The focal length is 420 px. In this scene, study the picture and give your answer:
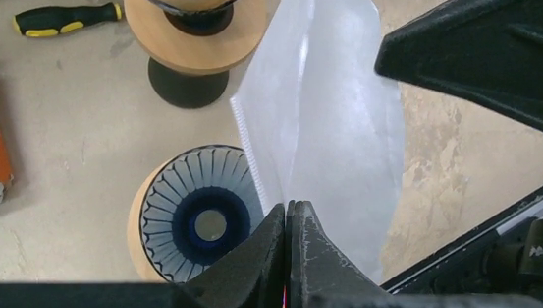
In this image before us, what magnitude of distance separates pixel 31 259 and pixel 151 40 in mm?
241

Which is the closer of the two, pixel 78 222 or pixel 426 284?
pixel 78 222

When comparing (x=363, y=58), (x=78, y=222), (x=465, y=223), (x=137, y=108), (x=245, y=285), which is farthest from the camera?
(x=465, y=223)

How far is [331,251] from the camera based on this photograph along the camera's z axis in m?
0.097

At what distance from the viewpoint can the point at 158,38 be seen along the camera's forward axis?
1.163ft

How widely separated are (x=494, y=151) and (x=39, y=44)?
592mm

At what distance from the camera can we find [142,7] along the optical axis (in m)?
0.358

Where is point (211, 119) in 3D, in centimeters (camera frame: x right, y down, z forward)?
(-6.8, -4.0, 49.8)

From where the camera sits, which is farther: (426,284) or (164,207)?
(426,284)

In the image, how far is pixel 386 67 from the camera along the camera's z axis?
0.392 feet

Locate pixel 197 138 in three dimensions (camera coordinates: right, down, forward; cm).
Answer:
(-8.2, -1.8, 48.9)

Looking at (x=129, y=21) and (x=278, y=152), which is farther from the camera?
(x=129, y=21)

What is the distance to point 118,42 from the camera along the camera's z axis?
0.495 meters

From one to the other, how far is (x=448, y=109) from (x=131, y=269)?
0.452m

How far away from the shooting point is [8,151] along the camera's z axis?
44.4cm

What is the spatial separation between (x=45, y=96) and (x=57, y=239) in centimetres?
14.8

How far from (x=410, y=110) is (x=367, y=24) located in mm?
459

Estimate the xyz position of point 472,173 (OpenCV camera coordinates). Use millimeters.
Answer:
(281, 28, 562)

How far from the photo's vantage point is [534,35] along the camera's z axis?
10.0 cm

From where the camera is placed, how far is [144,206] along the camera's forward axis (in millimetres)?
272

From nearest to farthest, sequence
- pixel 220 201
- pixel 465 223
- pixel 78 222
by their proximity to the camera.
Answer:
pixel 220 201 < pixel 78 222 < pixel 465 223

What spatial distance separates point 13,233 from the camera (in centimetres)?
42.7

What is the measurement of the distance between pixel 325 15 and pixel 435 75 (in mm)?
41
